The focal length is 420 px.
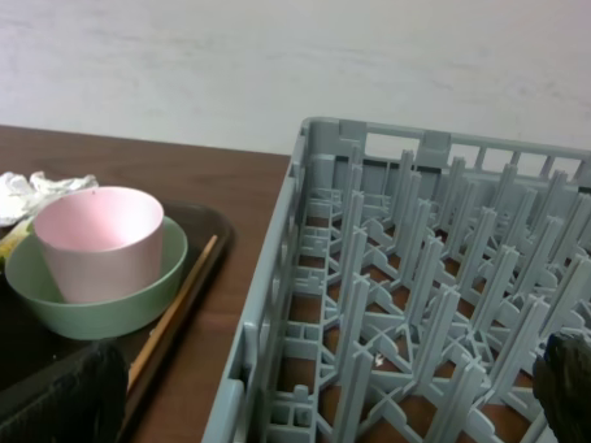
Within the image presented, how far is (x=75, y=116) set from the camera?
619mm

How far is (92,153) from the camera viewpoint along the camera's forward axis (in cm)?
57.1

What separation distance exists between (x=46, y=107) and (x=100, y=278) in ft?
1.53

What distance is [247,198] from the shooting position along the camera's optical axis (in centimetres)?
49.6

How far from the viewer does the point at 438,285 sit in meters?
0.38

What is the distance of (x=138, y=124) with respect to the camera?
0.61 meters

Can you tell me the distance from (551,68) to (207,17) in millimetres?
448

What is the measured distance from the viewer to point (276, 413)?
251 millimetres

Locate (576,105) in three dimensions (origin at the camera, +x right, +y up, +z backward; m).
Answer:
(0.382, 0.157, -0.542)

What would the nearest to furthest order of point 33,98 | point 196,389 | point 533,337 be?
point 533,337 → point 196,389 → point 33,98

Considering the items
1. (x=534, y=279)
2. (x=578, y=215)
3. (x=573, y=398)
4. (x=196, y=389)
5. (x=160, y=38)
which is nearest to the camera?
(x=573, y=398)

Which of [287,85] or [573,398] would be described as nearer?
[573,398]

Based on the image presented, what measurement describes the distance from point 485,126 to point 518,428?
0.42 metres

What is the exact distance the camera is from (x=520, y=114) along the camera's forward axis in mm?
556

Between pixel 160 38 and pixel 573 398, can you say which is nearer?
pixel 573 398

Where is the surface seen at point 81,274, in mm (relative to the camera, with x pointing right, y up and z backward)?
(-127, -32, -259)

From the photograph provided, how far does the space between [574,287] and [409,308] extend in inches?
4.44

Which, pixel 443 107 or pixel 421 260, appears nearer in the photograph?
pixel 421 260

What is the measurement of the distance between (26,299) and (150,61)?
0.40 m

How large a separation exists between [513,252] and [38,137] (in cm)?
61.4

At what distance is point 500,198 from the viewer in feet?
1.38

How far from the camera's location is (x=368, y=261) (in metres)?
0.39

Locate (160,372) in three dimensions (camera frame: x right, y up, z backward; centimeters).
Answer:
(-8.8, -9.9, -28.5)
